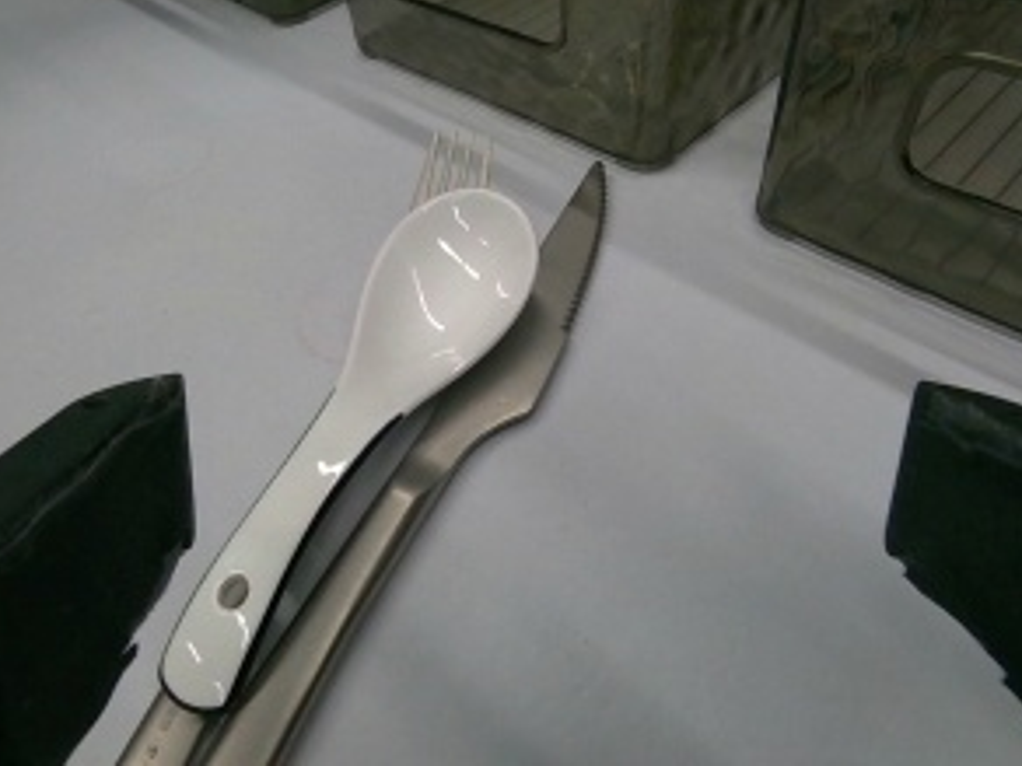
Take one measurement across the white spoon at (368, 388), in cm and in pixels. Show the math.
True span ≈ 13.1 cm
Endpoints: (161, 661), (510, 201)
Apparent span = √((510 - 161)² + (661 - 201)²) = 577 px
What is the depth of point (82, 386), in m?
0.20
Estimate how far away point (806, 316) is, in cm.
18.9
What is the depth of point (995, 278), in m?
0.17
